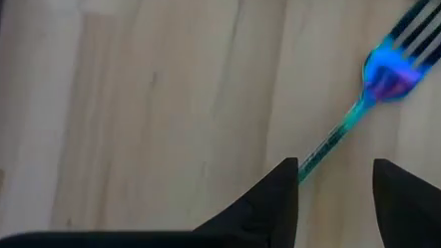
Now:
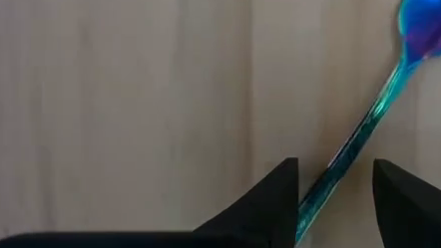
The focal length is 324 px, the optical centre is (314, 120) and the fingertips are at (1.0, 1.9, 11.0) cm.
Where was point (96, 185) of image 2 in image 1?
[139, 197]
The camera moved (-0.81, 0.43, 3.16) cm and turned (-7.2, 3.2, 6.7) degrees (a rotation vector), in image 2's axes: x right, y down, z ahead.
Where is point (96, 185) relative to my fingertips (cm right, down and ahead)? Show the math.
In image 1: (139, 197)
Lens distortion: small
With the camera's turn undone = (139, 197) rotated by (7.2, -3.2, -6.7) degrees = (128, 178)
Disparity in x = 128 - 96 = 32 px
Pixels from centre = 128 - 314 = -186 px
Depth = (focal length × move right - pixels from centre × move ahead) / disparity = (324 × (-0.81) - (-186) × 3.16) / 32 = (-262.44 - (-587.76)) / 32 = 325.32 / 32 = 10.2 cm
Right of the camera = (x - centre x) × depth / focal length = (96 - 314) × 10.2 / 324 = -6.9 cm
Down from the camera = (y - centre y) × depth / focal length = (185 - 120) × 10.2 / 324 = 2.0 cm
Offset = (right, down, depth) - fingertips = (-6.9, 2.0, 10.2) - (1.0, 1.9, 11.0) = (-7.9, 0.1, -0.8) cm
If I closed now, would that point be between the fingertips? no
